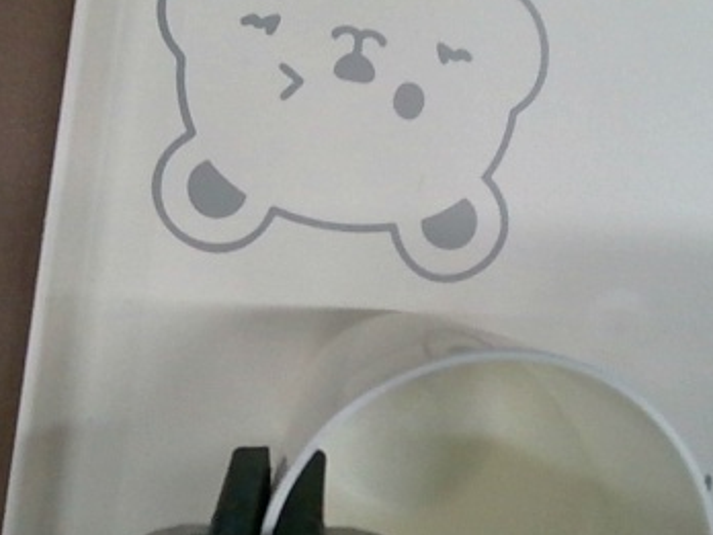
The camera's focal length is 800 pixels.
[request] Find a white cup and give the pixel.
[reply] [525, 523]
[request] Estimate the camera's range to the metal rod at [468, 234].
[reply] I can't tell, because I don't see any metal rod.
